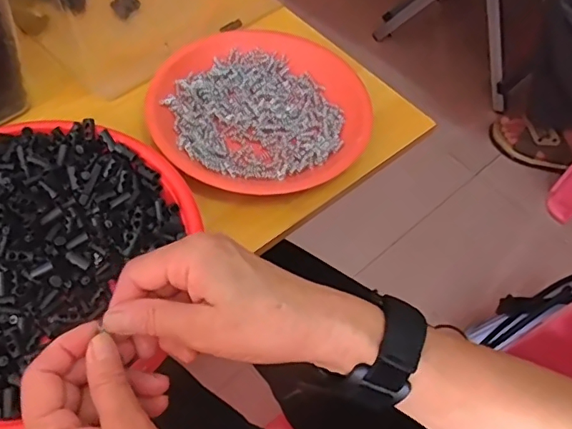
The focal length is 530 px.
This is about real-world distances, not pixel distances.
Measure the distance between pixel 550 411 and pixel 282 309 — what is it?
15.3cm

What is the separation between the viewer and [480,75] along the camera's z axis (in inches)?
57.90

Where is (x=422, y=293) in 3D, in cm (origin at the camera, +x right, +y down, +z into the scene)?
(26.8, 15.5, 105.9)

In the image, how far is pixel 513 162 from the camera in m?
1.178

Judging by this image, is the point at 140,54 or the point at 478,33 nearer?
the point at 140,54

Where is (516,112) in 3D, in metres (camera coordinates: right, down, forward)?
(0.521, -0.231, 1.237)

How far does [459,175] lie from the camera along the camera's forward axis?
116.6 centimetres

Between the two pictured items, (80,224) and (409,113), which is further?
(409,113)

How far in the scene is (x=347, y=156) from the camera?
0.453m

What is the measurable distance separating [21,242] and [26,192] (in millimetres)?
39

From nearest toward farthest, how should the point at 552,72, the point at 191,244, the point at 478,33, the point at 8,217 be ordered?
the point at 191,244
the point at 8,217
the point at 552,72
the point at 478,33

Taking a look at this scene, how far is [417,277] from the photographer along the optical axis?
1070 millimetres

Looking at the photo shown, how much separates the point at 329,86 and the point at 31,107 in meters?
0.279

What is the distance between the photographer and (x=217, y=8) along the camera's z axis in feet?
1.863

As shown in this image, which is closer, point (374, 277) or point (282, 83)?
point (282, 83)

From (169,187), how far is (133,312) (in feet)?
0.450

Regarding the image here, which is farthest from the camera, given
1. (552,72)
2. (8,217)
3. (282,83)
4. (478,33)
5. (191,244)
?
(478,33)

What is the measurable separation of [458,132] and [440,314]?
412 millimetres

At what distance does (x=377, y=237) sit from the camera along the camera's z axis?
1.083 m

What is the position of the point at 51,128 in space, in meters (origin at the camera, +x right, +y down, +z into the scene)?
(-0.190, -0.070, 0.417)

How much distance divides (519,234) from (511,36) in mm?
410

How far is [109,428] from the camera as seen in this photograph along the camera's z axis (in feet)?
0.847

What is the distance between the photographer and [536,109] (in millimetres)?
1170
